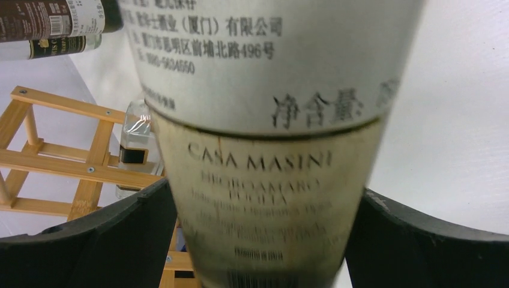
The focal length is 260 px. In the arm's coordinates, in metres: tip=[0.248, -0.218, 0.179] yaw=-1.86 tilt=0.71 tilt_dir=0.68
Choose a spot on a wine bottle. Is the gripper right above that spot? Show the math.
Wine bottle: pixel (34, 19)
Where the gripper would land: (349, 99)
Gap right in the picture ≈ -0.354 m
Gap up in the picture ≈ 0.070 m
Picture right, in the arm's axes = (cos(yaw), sin(yaw)) = (cos(-1.86), sin(-1.86)) = (-0.285, -0.958)
Picture up, in the arm's axes = (-sin(yaw), cos(yaw)) = (0.958, -0.285)
Move = gap right × picture right + gap up × picture up = -0.354 × (-0.285, -0.958) + 0.070 × (0.958, -0.285) = (0.168, 0.319) m
New position = tip + move = (0.248, -0.218) + (0.168, 0.319) = (0.416, 0.101) m
Distance to move = √(0.168² + 0.319²) = 0.361 m
Lined up (within 0.02 m)? 0.361 ≥ 0.02, so no
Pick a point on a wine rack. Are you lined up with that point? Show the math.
Wine rack: pixel (89, 165)
Where the gripper would land: (349, 99)
Gap right in the picture ≈ -0.267 m
Gap up in the picture ≈ -0.095 m
Picture right, in the arm's axes = (cos(yaw), sin(yaw)) = (cos(-1.86), sin(-1.86)) = (-0.285, -0.958)
Picture up, in the arm's axes = (-sin(yaw), cos(yaw)) = (0.958, -0.285)
Move = gap right × picture right + gap up × picture up = -0.267 × (-0.285, -0.958) + (-0.095) × (0.958, -0.285) = (-0.015, 0.283) m
New position = tip + move = (0.248, -0.218) + (-0.015, 0.283) = (0.233, 0.065) m
Distance to move = √((-0.015)² + 0.283²) = 0.283 m
Lined up (within 0.02 m)? 0.283 ≥ 0.02, so no
